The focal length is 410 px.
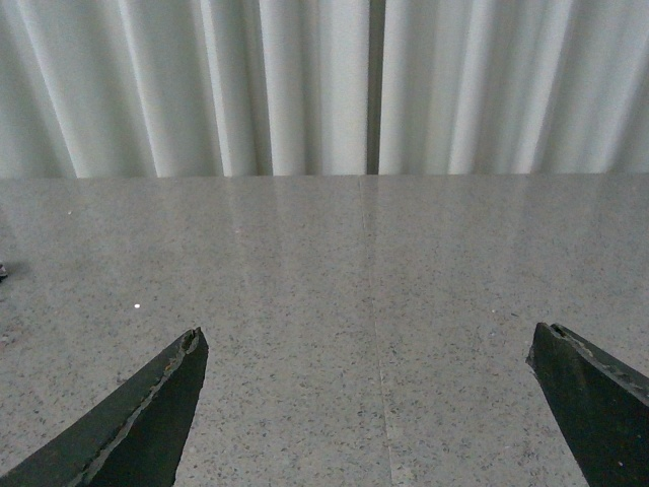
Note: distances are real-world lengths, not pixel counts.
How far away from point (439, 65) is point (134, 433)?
2.153 ft

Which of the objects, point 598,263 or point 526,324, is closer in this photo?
point 526,324

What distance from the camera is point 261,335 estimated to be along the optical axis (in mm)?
337

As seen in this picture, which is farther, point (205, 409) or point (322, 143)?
point (322, 143)

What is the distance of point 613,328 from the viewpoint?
340mm

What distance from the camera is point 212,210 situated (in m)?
0.550

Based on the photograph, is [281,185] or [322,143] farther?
[322,143]

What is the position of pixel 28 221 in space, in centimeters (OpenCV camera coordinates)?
(-39.0, -3.5, 52.6)

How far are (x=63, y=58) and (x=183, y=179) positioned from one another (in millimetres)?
239

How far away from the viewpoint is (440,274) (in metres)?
0.411

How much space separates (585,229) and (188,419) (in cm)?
53.7

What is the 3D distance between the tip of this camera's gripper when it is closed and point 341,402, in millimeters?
198

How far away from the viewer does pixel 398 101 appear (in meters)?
0.617

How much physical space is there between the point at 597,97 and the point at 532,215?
269mm

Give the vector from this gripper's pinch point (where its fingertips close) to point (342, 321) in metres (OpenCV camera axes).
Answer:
(0.007, 0.041, 0.250)

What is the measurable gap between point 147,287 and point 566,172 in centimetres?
66.0

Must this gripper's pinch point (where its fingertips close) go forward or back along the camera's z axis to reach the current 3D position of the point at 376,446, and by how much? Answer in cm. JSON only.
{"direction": "forward", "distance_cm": 15.0}

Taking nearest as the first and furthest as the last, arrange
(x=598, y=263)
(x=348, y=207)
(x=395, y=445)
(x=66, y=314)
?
(x=395, y=445), (x=66, y=314), (x=598, y=263), (x=348, y=207)

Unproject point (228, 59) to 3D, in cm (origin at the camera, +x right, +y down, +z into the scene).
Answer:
(-14.3, -28.0, 59.6)

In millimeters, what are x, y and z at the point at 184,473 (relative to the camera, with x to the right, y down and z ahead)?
(-83, 133, 237)

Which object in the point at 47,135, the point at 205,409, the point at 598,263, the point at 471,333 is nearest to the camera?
the point at 205,409

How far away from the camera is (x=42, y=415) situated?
0.890 feet

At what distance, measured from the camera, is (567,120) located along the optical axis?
650 mm

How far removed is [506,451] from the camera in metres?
0.246

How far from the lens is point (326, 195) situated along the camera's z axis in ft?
1.941

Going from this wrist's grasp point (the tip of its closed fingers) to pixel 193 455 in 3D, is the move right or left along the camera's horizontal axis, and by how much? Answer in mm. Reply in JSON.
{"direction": "left", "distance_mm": 89}

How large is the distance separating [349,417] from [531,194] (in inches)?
18.59
